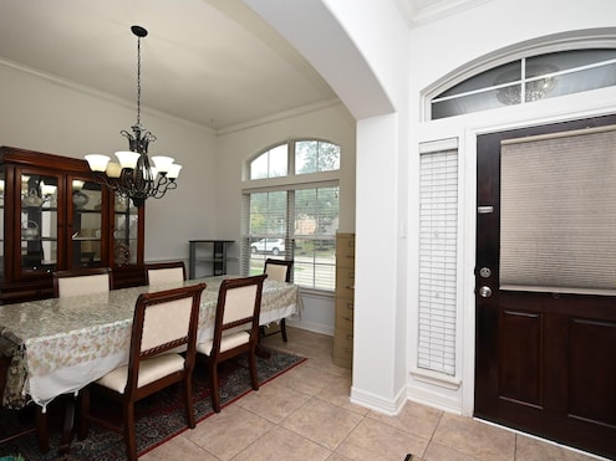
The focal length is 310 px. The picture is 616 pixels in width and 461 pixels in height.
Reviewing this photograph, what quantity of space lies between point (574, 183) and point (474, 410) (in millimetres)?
1722

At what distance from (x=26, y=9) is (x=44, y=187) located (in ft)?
5.06

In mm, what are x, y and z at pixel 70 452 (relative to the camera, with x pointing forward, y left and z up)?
(1852, 1428, -1340)

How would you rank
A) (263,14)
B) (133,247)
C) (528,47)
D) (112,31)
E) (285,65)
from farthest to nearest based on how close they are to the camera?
(133,247)
(285,65)
(112,31)
(528,47)
(263,14)

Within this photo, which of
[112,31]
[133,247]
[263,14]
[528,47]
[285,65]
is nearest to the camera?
[263,14]

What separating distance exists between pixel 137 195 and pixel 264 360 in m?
2.02

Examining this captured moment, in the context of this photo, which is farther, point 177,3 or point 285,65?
point 285,65

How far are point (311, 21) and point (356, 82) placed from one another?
563 millimetres

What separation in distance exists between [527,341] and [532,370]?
20cm

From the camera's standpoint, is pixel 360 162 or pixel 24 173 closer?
pixel 360 162

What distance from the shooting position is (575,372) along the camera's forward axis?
1.98 m

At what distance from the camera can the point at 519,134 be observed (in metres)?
2.14

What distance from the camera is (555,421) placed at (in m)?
2.01

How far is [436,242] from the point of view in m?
2.48

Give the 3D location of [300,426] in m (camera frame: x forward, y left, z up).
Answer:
(2.15, 0.05, -1.37)

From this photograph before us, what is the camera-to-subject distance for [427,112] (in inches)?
102

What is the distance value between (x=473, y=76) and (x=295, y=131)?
8.24 ft

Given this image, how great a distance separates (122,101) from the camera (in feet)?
13.5

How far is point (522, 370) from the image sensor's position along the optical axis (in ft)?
6.97

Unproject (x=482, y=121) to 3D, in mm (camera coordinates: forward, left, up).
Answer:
(2263, -1260, 790)

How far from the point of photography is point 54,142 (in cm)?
359

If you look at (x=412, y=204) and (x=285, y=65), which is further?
(x=285, y=65)

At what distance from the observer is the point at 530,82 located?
7.24ft
